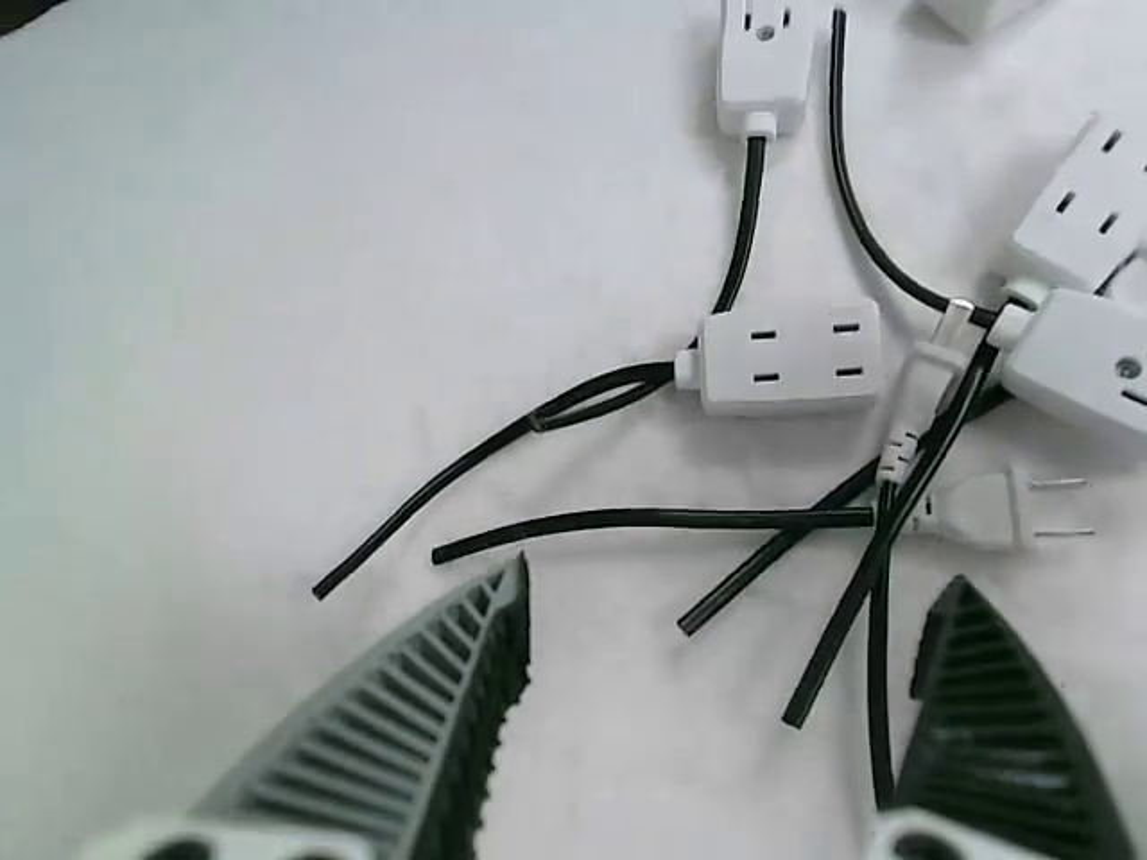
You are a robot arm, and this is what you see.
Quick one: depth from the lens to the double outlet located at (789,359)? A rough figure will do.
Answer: 0.21m from the camera.
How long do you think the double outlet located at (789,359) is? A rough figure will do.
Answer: About 0.05m, I think.
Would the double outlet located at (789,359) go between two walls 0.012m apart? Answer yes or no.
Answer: no
